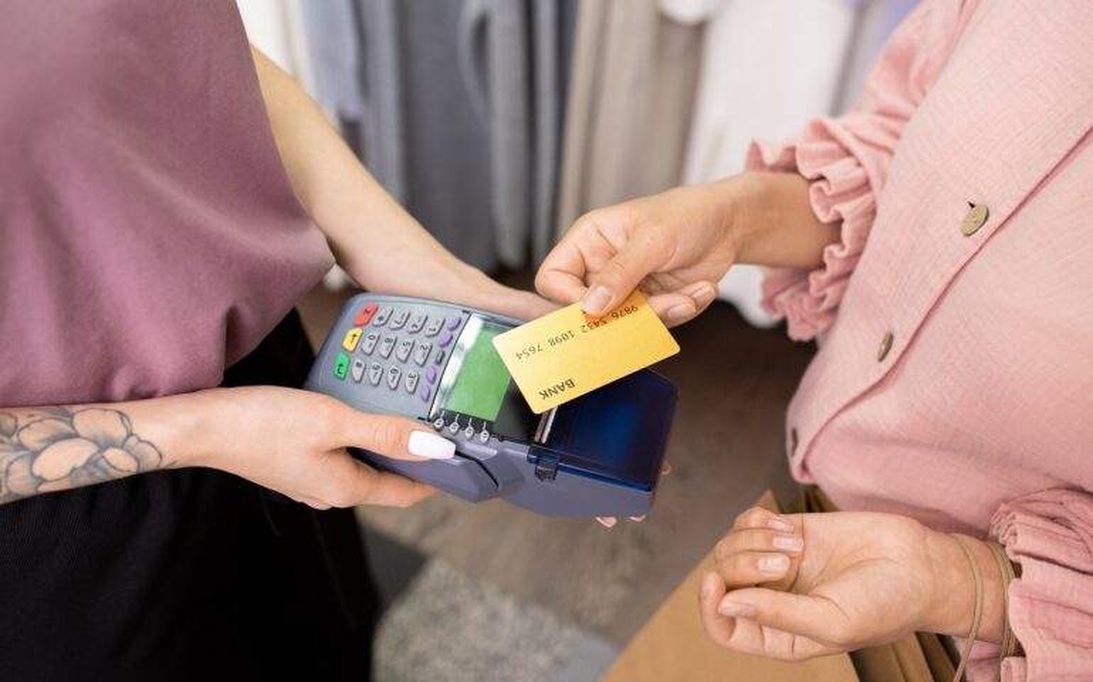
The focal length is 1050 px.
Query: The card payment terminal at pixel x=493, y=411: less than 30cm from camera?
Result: No.
